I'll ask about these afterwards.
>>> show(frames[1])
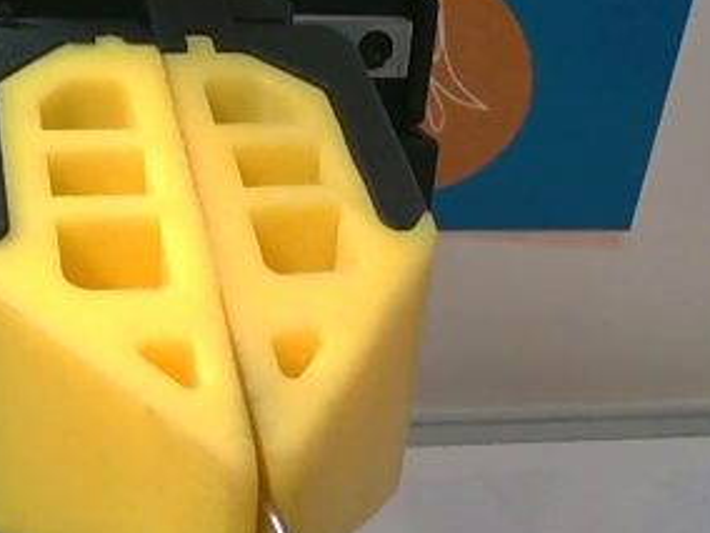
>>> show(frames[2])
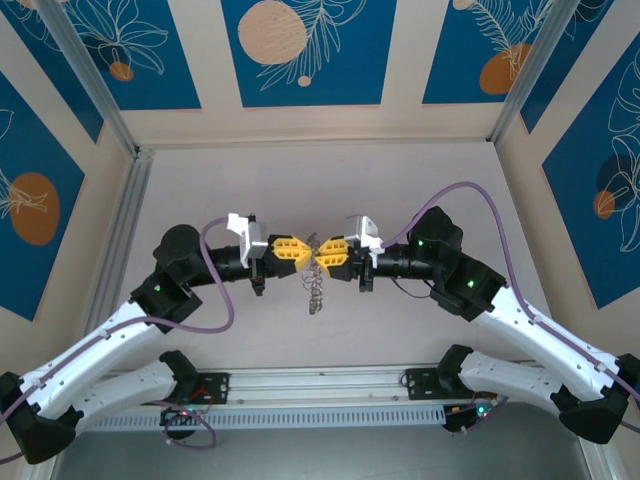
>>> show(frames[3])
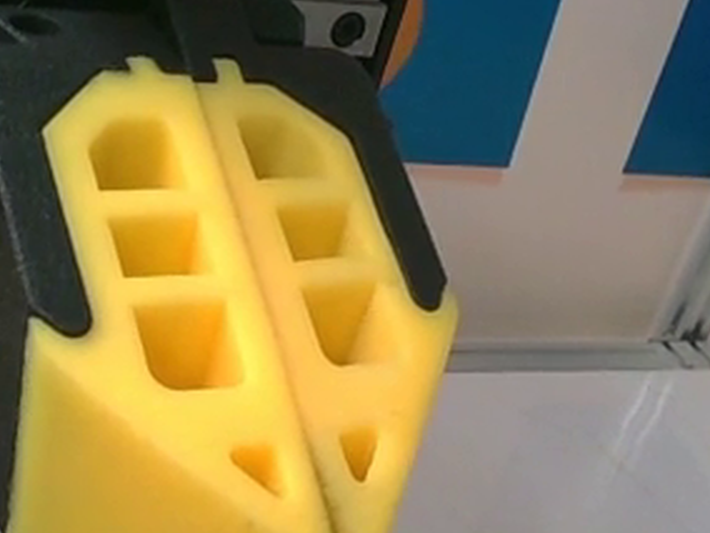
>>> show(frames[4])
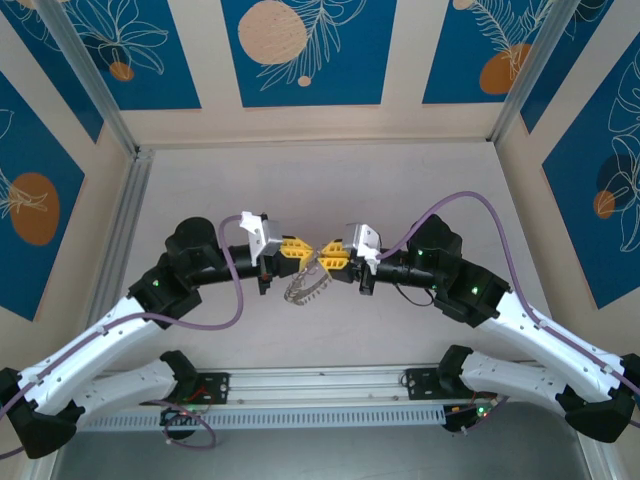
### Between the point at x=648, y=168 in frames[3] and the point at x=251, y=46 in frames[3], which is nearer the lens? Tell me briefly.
Closer: the point at x=251, y=46 in frames[3]

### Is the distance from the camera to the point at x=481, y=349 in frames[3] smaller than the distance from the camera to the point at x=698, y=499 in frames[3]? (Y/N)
N

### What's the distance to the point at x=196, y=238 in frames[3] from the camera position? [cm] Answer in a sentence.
The point at x=196, y=238 in frames[3] sits about 10.6 cm away.

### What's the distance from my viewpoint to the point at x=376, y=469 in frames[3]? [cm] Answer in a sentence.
The depth is 9.8 cm.

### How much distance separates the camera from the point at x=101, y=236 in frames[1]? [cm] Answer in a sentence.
I'd estimate 9.6 cm.

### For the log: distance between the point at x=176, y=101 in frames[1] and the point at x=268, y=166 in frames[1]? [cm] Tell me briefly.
Roughly 1.3 cm.

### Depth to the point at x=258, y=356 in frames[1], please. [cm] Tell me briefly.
8.8 cm or so.

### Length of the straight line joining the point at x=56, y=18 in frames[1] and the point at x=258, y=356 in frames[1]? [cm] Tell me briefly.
Around 6.7 cm, point to point.

